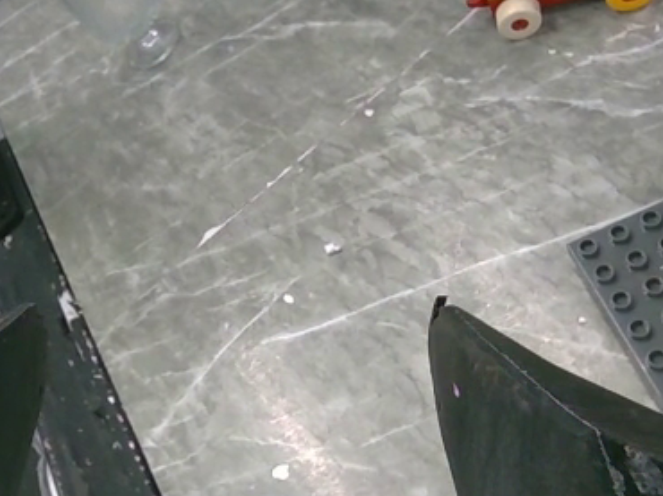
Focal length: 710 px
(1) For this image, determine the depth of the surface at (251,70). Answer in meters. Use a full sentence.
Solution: In this image, the depth of the surface at (251,70) is roughly 0.557 meters.
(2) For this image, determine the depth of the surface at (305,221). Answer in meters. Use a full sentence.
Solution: In this image, the depth of the surface at (305,221) is roughly 0.470 meters.
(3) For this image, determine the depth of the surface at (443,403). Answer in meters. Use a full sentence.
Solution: In this image, the depth of the surface at (443,403) is roughly 0.142 meters.
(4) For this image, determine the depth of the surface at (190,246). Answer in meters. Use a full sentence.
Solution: In this image, the depth of the surface at (190,246) is roughly 0.500 meters.
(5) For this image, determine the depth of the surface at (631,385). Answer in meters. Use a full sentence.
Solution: In this image, the depth of the surface at (631,385) is roughly 0.352 meters.
